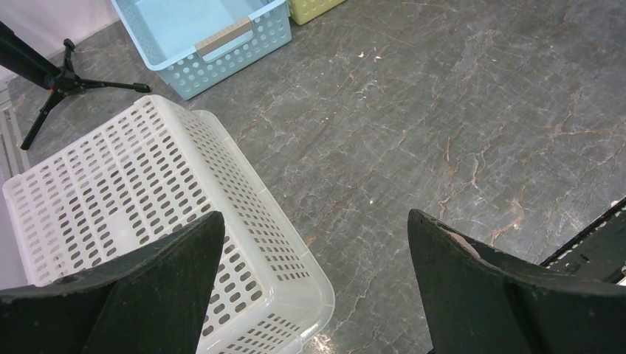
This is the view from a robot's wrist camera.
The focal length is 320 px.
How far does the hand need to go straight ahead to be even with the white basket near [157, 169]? approximately 130 millimeters
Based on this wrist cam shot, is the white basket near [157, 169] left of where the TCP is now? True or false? true
